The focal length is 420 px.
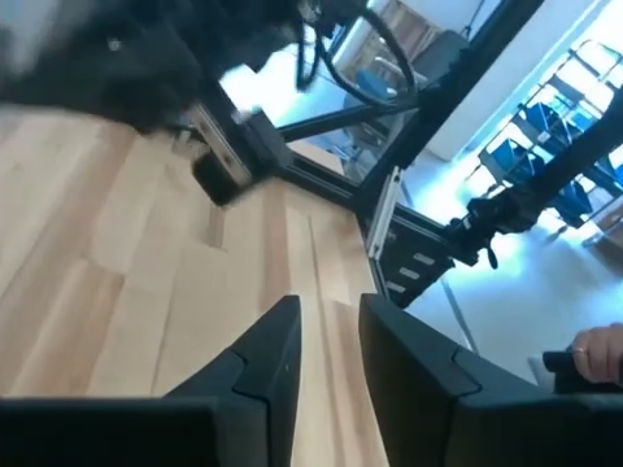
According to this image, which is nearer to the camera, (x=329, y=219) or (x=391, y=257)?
(x=329, y=219)

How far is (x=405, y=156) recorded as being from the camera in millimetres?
669

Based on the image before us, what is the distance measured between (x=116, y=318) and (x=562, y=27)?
4.599m

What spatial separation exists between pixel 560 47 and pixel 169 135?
4.450 m

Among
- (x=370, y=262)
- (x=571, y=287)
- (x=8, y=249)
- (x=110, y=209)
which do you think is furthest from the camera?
(x=571, y=287)

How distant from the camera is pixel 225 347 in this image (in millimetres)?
381

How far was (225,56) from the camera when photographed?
8.65 inches

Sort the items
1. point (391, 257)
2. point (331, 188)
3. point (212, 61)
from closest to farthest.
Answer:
point (212, 61) → point (331, 188) → point (391, 257)

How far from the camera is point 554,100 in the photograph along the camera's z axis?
13.218 feet

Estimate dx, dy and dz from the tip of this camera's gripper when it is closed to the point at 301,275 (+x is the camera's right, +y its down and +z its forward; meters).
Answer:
(-0.019, 0.032, 0.410)

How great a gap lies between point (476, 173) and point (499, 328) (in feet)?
6.767

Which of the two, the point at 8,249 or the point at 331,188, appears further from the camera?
the point at 331,188

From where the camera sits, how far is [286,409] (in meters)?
0.073

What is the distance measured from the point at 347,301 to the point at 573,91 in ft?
14.499

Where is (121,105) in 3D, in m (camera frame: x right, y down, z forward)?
(-0.093, -0.062, 0.201)

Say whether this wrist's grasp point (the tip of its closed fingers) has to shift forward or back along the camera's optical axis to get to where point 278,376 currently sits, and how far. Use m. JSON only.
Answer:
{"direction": "back", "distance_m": 0.046}

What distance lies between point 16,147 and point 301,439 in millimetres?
397

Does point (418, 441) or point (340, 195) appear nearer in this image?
point (418, 441)

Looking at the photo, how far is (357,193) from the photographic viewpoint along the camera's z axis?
0.713 m

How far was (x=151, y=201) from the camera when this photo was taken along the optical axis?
46.6cm

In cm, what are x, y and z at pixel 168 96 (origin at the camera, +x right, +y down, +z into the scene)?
(-6.9, -6.5, 19.9)

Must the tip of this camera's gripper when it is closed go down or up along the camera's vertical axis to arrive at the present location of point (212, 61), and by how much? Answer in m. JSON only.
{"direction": "up", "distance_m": 0.109}

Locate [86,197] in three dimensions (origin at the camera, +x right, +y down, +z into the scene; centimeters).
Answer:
(-22.9, -3.6, 41.8)

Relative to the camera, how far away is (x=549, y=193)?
0.694 metres

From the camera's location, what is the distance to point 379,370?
0.291 feet

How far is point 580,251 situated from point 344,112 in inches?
206.21

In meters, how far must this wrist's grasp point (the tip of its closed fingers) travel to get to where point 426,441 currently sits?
0.046
